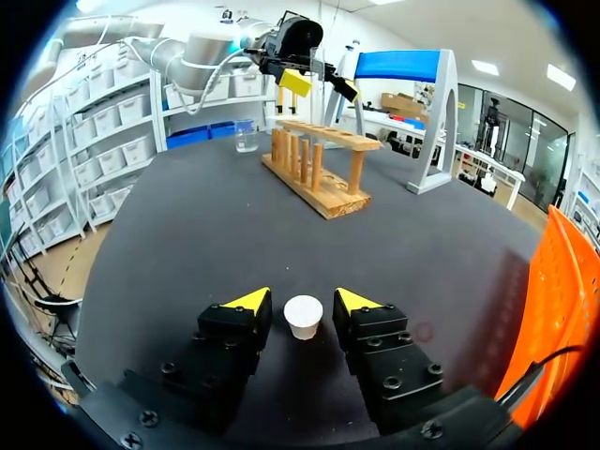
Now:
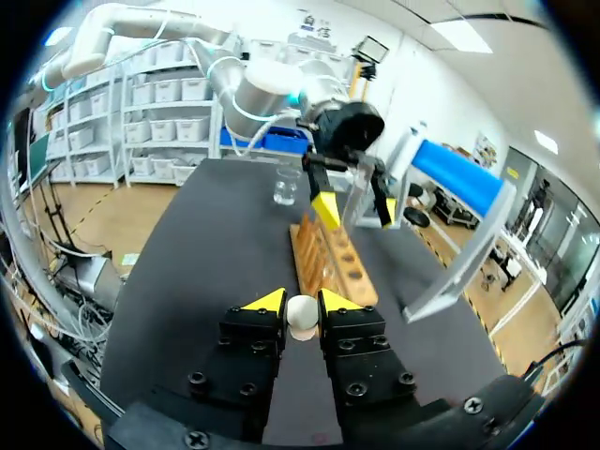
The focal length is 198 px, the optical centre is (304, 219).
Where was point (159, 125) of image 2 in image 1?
[107, 156]
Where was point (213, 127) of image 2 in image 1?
[158, 139]
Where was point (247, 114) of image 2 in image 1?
[197, 66]
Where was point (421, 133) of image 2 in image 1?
[356, 48]
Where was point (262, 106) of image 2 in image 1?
[210, 56]
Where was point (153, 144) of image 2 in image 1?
[105, 178]
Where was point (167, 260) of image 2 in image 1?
[141, 216]
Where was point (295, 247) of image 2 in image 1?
[274, 166]
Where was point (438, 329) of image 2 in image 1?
[449, 199]
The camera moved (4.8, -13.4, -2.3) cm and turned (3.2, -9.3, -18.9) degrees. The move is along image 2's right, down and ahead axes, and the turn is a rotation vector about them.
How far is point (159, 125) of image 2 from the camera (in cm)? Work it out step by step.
In image 1: (107, 156)
Lens distortion: too large to triangulate
Depth ≈ 142.0 cm
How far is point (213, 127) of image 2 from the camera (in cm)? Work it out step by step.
In image 1: (158, 139)
Lens distortion: too large to triangulate
Depth ≈ 158.9 cm
